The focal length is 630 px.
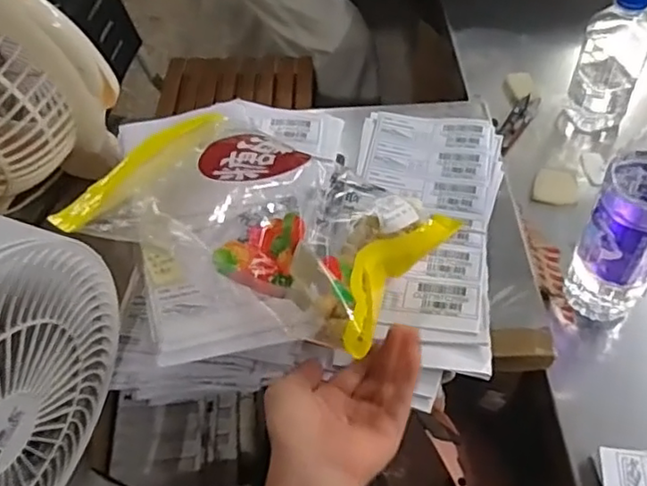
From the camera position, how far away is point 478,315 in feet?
1.634

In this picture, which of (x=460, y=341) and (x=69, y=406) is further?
(x=460, y=341)

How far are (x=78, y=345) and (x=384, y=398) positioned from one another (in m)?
0.205

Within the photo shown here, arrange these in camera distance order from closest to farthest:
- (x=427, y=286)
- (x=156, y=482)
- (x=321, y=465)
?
(x=321, y=465), (x=427, y=286), (x=156, y=482)

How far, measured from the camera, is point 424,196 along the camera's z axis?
587mm

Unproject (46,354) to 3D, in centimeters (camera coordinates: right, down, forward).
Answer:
(-16.9, 6.8, 38.3)

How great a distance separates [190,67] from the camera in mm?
1165

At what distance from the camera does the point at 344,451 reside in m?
0.369

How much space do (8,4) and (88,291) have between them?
242mm

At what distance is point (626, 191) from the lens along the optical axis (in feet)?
1.592

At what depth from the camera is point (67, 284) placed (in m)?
0.382

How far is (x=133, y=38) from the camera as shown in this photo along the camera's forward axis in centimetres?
111.5

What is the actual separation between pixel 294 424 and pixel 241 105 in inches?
13.94

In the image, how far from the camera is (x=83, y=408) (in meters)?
0.462

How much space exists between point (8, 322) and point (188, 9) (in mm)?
2464

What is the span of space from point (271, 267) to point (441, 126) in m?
0.289

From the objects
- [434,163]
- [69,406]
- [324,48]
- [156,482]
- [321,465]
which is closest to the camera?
[321,465]

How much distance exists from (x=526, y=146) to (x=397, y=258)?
28.3 cm

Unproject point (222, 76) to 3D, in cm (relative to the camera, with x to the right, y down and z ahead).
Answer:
(-18.2, -30.1, 113.6)

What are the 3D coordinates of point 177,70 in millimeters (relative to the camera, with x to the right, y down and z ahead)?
(-273, -322, 1172)

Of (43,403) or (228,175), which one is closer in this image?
(43,403)

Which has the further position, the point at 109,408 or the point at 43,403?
the point at 109,408

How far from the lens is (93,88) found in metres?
0.547
